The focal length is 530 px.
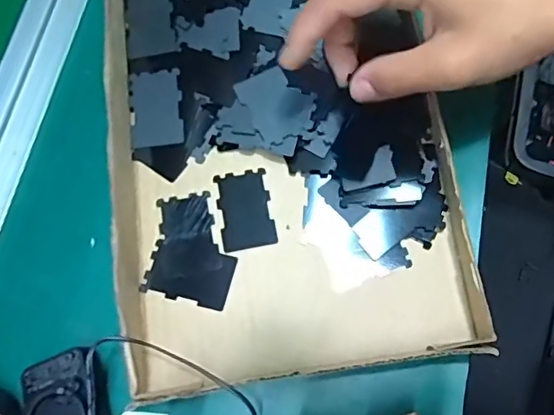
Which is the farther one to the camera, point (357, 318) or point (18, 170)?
point (18, 170)

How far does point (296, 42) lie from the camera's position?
289mm

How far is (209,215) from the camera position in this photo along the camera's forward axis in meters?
0.348

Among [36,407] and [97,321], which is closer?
[36,407]

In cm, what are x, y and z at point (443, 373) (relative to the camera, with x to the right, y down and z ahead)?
(10.1, 10.1, 30.8)

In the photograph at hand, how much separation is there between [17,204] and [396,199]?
0.243m

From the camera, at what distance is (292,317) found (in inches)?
12.79

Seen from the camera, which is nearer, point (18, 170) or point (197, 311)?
point (197, 311)

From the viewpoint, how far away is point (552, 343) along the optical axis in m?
0.470

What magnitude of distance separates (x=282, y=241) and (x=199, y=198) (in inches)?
2.40

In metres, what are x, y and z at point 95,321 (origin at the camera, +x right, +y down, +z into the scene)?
(-0.109, 0.071, 0.345)

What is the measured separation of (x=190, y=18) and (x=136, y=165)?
0.361 ft

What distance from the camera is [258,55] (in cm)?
37.3

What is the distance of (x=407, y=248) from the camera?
1.092ft

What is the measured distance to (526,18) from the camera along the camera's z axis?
0.831ft

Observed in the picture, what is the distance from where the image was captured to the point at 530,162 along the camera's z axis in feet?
1.960

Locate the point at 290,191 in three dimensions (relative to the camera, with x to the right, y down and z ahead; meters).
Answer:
(0.010, -0.010, 0.349)

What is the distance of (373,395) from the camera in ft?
1.021

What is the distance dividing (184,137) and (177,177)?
0.027 meters

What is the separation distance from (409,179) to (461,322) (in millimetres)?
97

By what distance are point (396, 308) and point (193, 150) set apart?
16.6cm
